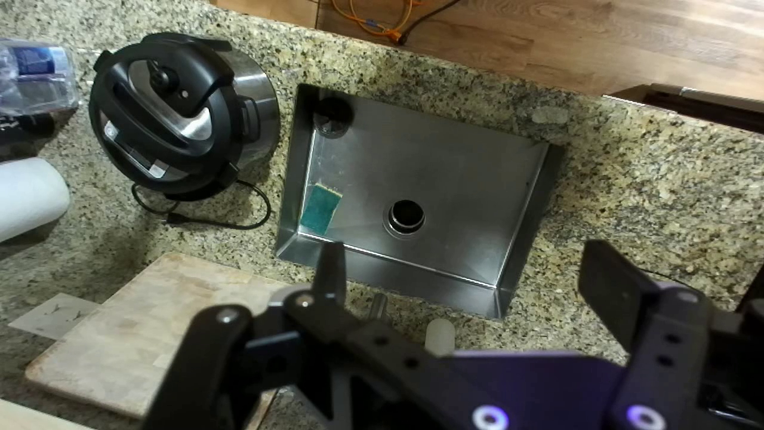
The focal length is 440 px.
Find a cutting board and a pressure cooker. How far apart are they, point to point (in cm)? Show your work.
Cutting board: at (138, 334), depth ≈ 75.9 cm
Pressure cooker: at (173, 113), depth ≈ 62.2 cm
Offset across the image ≈ 37.3 cm
Depth offset = 75.9 - 62.2 = 13.7 cm
Straight-line distance = √(offset across the image² + depth offset²) = √(37.3² + 13.7²) = 39.7 cm
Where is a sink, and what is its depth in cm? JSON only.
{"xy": [453, 156], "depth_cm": 97.1}
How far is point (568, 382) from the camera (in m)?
0.088
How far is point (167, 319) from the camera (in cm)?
80.4
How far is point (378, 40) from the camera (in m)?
1.580
